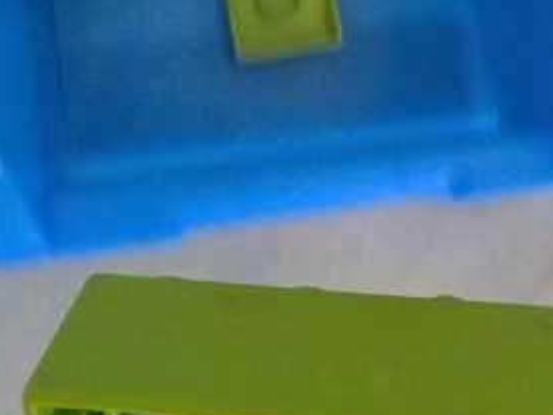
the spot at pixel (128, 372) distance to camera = 7.5 centimetres
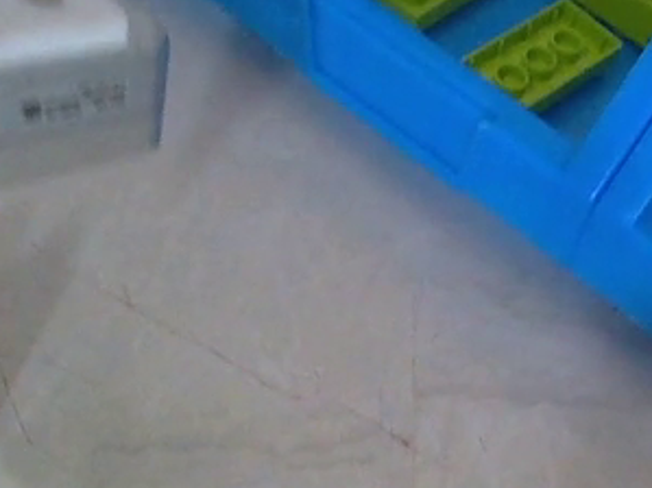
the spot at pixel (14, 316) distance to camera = 27.2 centimetres
